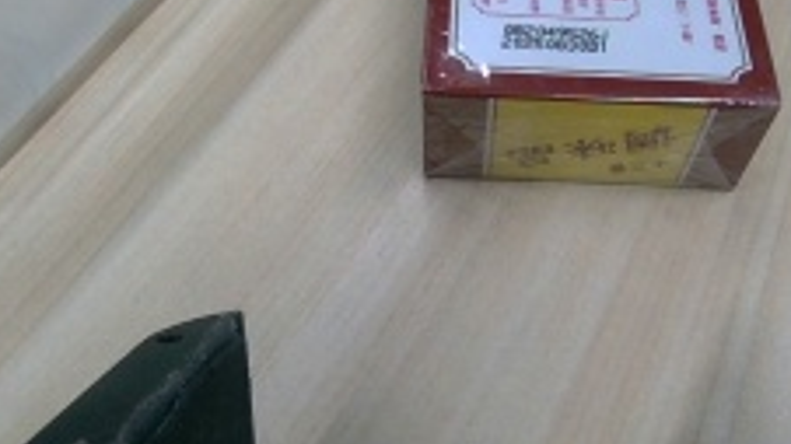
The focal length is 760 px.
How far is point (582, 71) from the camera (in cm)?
12.5
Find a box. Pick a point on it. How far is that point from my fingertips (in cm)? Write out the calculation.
Where the fingertips would meet: at (544, 358), depth ~ 11.4 cm
Box: at (600, 82), depth ~ 12.4 cm
Forward = object depth - fingertip depth = 12.4 - 11.4 = 1.0 cm
Right of the fingertips ~ 1.0 cm
Down from the fingertips ~ -4.4 cm
Straight-line distance = sqrt(forward**2 + right**2 + down**2) = sqrt(1.0**2 + 1.0**2 + (-4.4)**2) = 4.6 cm
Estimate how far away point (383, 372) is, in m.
0.124
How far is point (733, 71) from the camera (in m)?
0.126
